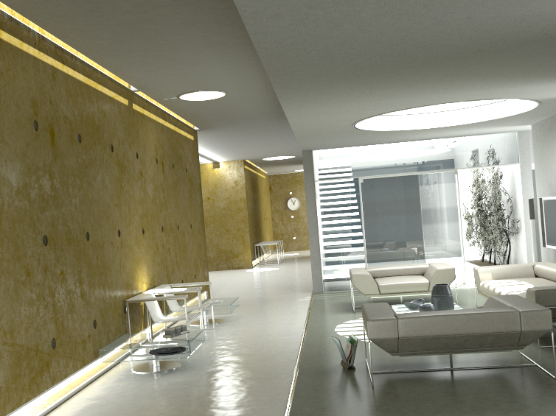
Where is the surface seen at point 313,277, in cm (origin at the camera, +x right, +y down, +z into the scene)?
(66, 133, 1240)

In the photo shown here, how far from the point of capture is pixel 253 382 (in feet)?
19.5

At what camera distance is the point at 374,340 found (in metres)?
5.51

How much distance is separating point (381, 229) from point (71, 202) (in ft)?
23.7

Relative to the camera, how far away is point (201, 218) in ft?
41.2

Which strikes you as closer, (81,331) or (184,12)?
(184,12)

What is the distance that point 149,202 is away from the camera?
8966 mm

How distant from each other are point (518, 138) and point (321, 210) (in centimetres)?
378

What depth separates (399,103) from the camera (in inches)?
304

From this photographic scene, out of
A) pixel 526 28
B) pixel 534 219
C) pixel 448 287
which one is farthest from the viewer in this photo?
pixel 534 219

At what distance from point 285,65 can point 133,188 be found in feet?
12.0

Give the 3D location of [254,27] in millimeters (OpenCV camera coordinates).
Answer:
(-148, -1142, 4160)

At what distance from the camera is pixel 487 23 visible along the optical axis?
180 inches

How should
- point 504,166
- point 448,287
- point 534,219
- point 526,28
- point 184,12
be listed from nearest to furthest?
point 526,28
point 184,12
point 448,287
point 534,219
point 504,166

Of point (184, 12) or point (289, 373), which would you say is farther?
point (289, 373)

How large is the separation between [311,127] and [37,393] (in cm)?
538

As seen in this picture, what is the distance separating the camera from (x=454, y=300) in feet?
33.2

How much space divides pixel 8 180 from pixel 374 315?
10.6ft

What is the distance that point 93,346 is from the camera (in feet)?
21.2

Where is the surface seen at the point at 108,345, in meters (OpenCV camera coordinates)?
(-1.75, 1.43, 6.67)

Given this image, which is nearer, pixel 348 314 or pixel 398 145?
pixel 348 314

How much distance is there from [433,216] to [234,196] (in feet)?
28.4

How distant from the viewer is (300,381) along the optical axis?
19.2 ft
